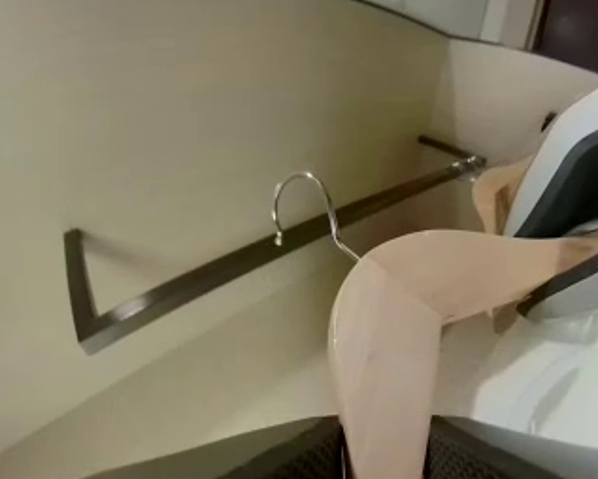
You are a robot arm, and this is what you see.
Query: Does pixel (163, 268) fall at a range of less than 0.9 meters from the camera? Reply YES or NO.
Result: YES
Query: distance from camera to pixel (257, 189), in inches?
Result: around 19.8 inches
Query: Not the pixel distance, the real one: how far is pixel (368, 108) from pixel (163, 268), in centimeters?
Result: around 48.7 centimeters
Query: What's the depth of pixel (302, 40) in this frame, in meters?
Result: around 0.413 meters
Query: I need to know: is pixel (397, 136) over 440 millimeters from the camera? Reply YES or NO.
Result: YES
